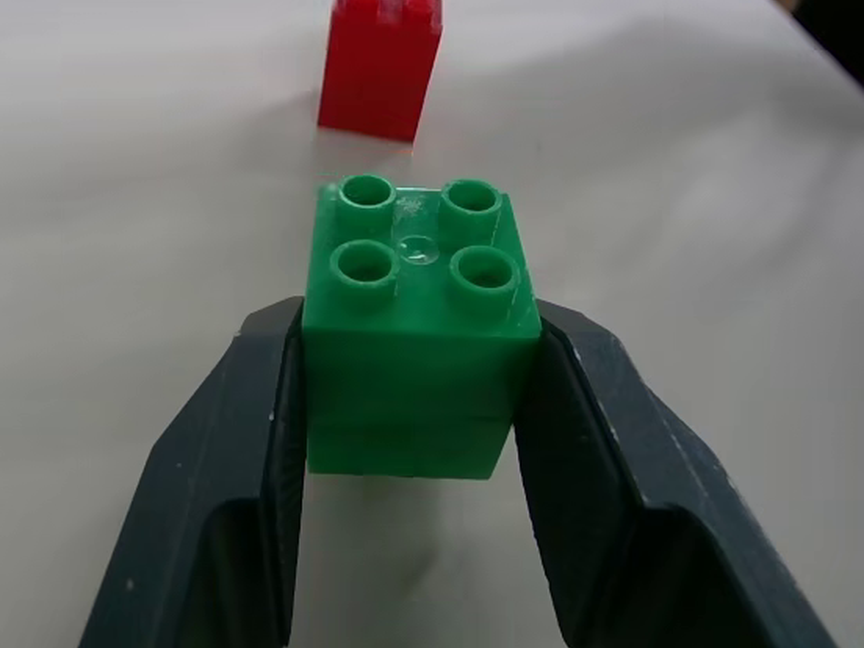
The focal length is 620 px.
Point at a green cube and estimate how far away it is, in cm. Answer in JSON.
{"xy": [417, 321], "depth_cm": 8.2}
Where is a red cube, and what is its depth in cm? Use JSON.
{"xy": [382, 50], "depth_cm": 18.0}
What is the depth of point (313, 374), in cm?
8.7
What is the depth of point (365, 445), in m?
0.10
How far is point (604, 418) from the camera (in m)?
0.07
